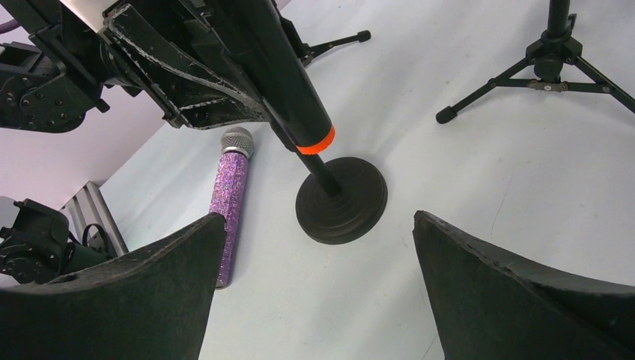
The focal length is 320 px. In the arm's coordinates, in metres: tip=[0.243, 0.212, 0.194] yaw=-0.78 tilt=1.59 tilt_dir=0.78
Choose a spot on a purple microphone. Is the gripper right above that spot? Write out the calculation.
Purple microphone: pixel (237, 140)
Where the gripper would land: (410, 325)
Offset right in the picture ≈ -0.192 m
Offset up in the picture ≈ 0.263 m
Picture right, in the arm's axes = (cos(yaw), sin(yaw)) = (cos(-0.78), sin(-0.78)) = (0.711, -0.703)
Picture up, in the arm's axes = (-sin(yaw), cos(yaw)) = (0.703, 0.711)
Move = offset right * picture right + offset up * picture up = -0.192 * (0.711, -0.703) + 0.263 * (0.703, 0.711) = (0.048, 0.322) m
Goal = tip + move = (0.243, 0.212) + (0.048, 0.322) = (0.291, 0.534) m
Length of the move = sqrt(0.048^2 + 0.322^2) = 0.326 m
Lined up (within 0.02 m)? 0.326 >= 0.02, so no
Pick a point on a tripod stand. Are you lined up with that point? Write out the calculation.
Tripod stand: pixel (554, 52)
Where the gripper would land: (410, 325)
Offset right in the picture ≈ 0.184 m
Offset up in the picture ≈ 0.193 m
Picture right, in the arm's axes = (cos(yaw), sin(yaw)) = (cos(-0.78), sin(-0.78)) = (0.711, -0.703)
Picture up, in the arm's axes = (-sin(yaw), cos(yaw)) = (0.703, 0.711)
Move = offset right * picture right + offset up * picture up = 0.184 * (0.711, -0.703) + 0.193 * (0.703, 0.711) = (0.267, 0.008) m
Goal = tip + move = (0.243, 0.212) + (0.267, 0.008) = (0.510, 0.220) m
Length of the move = sqrt(0.267^2 + 0.008^2) = 0.267 m
Lined up (within 0.02 m)? 0.267 >= 0.02, so no
